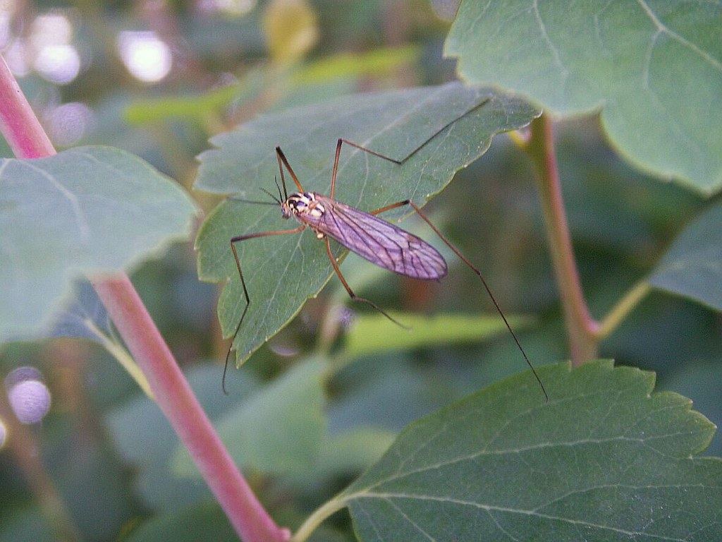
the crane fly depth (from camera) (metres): 0.105
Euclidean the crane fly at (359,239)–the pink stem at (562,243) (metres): 0.021
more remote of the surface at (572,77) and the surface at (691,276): surface at (691,276)
